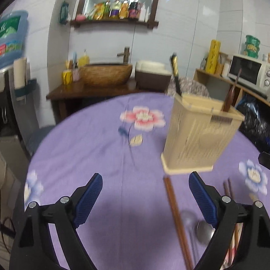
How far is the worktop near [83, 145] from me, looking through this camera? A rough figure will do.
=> 30 cm
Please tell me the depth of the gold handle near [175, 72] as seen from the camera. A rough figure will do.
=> 19 cm
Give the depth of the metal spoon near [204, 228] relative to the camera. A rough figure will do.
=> 14 cm
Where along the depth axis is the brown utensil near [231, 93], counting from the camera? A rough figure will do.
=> 20 cm
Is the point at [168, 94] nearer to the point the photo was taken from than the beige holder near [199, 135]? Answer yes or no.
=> no
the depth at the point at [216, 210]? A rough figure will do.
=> 6 cm
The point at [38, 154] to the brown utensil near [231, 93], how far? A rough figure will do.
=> 48 cm
